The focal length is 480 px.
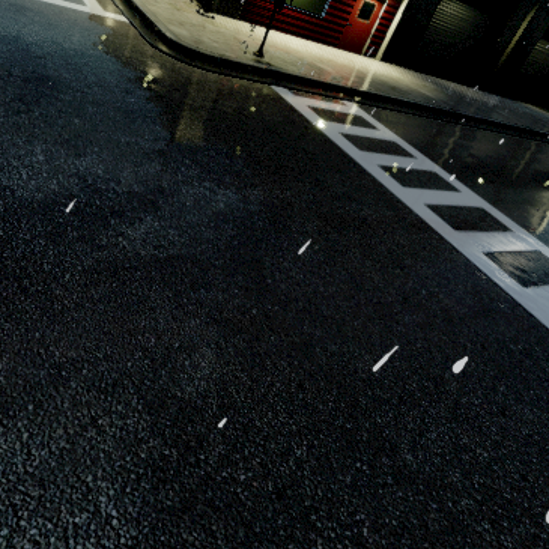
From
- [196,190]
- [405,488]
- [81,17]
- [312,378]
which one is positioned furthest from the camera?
[81,17]

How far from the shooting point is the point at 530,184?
513 inches

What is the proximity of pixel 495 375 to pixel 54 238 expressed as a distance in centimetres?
479

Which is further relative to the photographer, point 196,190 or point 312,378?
point 196,190

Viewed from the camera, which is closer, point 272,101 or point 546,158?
point 272,101

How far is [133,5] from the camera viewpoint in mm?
12390

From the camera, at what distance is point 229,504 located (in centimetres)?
322

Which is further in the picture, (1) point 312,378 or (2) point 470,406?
(2) point 470,406

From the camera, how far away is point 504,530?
3.92 meters

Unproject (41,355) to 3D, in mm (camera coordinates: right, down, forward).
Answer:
(-1692, 569, 3477)

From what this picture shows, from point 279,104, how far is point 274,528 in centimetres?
914

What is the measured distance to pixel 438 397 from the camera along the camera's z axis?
4813 millimetres

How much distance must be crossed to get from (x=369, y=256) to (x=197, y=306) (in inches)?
113

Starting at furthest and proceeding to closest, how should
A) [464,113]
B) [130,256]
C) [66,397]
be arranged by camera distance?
[464,113] → [130,256] → [66,397]

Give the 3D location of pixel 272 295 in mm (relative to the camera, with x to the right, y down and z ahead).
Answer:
(-26, 190, 5060)

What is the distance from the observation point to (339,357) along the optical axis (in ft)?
15.5

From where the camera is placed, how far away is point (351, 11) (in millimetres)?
17877

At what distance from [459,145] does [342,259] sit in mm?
9492

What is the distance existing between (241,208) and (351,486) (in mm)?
3640

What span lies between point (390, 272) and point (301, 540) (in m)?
3.81

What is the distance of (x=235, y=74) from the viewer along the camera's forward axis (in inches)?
432

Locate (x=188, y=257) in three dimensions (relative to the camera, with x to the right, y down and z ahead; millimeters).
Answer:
(-906, -198, 5006)

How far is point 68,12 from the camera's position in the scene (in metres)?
10.3
